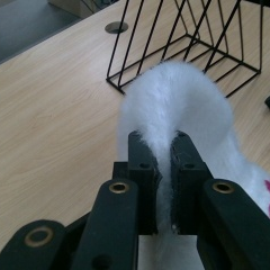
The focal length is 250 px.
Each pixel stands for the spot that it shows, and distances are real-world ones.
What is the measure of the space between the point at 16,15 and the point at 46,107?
6.059 feet

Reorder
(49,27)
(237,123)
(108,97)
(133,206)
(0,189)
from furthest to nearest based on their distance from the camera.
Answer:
(49,27), (108,97), (237,123), (0,189), (133,206)

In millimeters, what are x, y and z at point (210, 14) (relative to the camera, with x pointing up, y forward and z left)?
(252, 509, -158)

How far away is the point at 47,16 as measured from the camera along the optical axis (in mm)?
1769

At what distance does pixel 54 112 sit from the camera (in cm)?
36.6

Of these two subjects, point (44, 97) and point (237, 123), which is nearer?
point (237, 123)

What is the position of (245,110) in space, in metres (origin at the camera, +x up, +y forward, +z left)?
(0.034, 0.343, -0.155)

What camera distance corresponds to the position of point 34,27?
168.9 cm

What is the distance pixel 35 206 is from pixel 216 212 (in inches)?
10.38

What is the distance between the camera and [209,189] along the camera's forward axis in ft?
0.228

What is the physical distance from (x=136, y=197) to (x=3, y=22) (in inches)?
84.03

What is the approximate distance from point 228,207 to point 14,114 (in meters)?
0.376

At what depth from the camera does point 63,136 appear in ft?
1.108

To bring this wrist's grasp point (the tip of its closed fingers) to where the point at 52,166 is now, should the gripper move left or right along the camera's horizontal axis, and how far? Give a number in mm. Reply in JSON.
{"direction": "left", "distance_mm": 114}

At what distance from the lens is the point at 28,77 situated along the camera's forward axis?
0.421 meters

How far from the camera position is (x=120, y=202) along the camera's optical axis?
0.065 m

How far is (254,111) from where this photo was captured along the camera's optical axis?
341mm

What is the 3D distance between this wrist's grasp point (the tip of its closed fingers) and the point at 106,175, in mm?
192

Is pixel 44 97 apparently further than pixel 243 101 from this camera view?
Yes

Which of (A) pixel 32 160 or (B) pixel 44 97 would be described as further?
(B) pixel 44 97

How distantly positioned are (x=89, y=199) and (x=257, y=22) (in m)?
0.461

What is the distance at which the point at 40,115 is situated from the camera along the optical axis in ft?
1.200

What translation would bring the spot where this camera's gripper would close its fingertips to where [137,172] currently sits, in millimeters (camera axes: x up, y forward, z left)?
(-4, -36, 7)

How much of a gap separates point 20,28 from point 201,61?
5.553 ft

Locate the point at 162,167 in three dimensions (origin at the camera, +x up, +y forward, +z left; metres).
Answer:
(-0.012, 0.090, -0.010)

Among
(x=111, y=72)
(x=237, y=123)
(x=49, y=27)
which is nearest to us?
(x=237, y=123)

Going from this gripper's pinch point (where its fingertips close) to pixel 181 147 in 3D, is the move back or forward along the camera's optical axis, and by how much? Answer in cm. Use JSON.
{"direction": "back", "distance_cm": 2.1}
